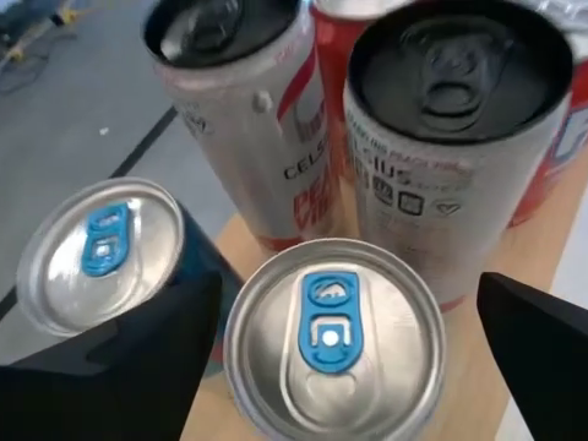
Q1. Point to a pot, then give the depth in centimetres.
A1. No pot in view, so I can't say.

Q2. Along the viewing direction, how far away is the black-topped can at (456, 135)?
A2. Around 9.2 centimeters.

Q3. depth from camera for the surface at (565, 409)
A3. Around 7.1 centimeters.

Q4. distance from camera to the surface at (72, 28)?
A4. Around 251.4 centimeters.

